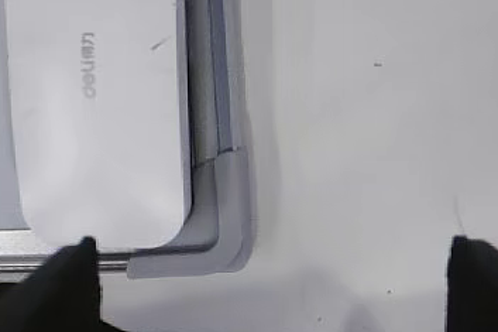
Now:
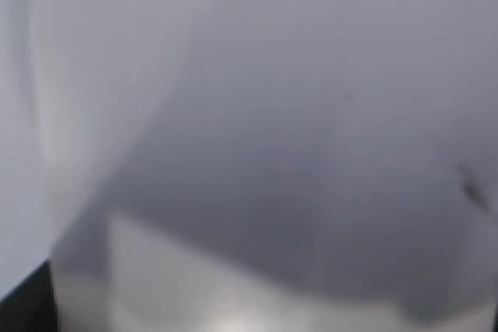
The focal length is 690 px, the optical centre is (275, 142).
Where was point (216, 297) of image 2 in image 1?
[50, 18]
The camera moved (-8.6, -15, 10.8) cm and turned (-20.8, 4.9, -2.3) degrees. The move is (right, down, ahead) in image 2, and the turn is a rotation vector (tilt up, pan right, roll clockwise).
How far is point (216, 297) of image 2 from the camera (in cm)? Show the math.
Same point in image 1: (50, 18)
Lens distortion: small
Without the rotation = (50, 18) rotated by (20.8, -4.9, 2.3) degrees = (-47, -296)
Parallax in y = -296 - 297 = -593 px
Pixels from centre = -296 - 142 = -438 px
Depth = (focal length · move down - pixels from centre · move ahead) / parallax = (690 · (-15) - (-438) · 10.8) / (-593) = (-10350 - (-4730.4)) / (-593) = -5619.6 / (-593) = 9.5 cm
